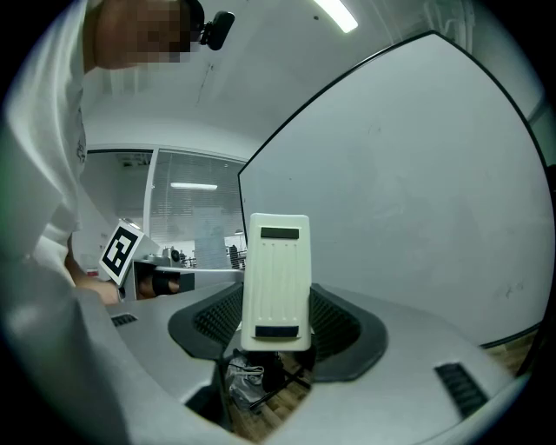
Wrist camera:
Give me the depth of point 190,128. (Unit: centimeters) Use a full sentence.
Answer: The depth of point 190,128 is 128.9 centimeters.
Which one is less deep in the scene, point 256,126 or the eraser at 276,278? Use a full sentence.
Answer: Measured from the camera, the closer of point 256,126 and the eraser at 276,278 is the eraser at 276,278.
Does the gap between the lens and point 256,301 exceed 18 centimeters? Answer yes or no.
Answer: no
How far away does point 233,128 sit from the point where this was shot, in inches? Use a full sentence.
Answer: In camera coordinates, point 233,128 has a depth of 66.4 inches.
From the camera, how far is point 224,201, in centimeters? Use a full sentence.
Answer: Measured from the camera, point 224,201 is 143.1 centimeters away.
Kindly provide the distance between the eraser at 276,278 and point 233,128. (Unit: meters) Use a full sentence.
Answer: As the crow flies, the eraser at 276,278 to point 233,128 is 2.274 meters.
